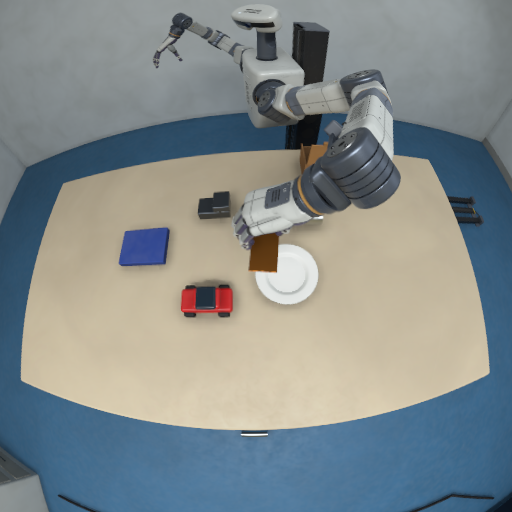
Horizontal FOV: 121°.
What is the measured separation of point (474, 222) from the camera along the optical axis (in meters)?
1.515

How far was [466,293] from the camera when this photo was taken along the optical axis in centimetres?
55.8

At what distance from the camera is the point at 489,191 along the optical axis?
1.684 meters

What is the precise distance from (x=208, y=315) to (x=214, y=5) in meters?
2.063

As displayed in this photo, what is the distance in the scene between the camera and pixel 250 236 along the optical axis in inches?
13.68

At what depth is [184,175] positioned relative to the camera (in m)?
0.765

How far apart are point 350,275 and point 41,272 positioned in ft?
3.427

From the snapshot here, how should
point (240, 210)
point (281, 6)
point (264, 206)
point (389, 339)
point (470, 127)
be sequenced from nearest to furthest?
point (264, 206) < point (240, 210) < point (389, 339) < point (281, 6) < point (470, 127)

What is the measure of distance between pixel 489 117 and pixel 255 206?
3.579 m

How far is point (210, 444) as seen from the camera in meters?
1.069

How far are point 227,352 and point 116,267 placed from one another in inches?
16.24

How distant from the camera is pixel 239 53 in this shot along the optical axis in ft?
2.729

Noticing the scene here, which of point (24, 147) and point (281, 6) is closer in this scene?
point (281, 6)

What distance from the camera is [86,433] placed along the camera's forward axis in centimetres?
105.0

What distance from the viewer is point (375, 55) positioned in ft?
4.658

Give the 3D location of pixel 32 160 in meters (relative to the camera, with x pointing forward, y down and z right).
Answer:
(2.130, -1.307, -3.058)

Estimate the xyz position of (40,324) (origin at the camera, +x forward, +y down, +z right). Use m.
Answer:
(0.575, 0.234, -0.737)

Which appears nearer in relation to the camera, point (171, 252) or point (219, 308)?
point (219, 308)

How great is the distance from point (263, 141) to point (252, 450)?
2241 millimetres

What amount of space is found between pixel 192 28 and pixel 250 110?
0.538 meters

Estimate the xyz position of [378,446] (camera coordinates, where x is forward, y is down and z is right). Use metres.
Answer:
(0.996, 1.130, 0.727)

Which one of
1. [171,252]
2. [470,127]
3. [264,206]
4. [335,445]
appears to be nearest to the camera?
[264,206]

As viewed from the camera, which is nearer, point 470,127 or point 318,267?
point 318,267
